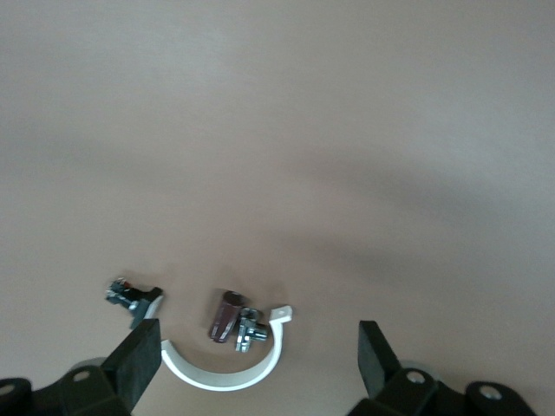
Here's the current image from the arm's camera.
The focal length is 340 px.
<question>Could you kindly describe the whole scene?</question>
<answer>A plain, pale grey-beige surface with soft shadows fills most of the view. Near the bottom, a curved white piece lies with a dark brown cylinder-like item and shiny metallic parts, and another dark and metallic part sits close to its left end. Two black gripper fingers with round fasteners reach in from the lower left and lower right.</answer>
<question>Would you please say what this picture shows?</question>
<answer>The picture shows a few small items, including a curved white piece and some metallic-looking parts, lying on a plain pale surface near two black gripper fingers.</answer>
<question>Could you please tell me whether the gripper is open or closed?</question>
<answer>It is open.</answer>
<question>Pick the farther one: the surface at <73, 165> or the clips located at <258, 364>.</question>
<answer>the clips located at <258, 364></answer>
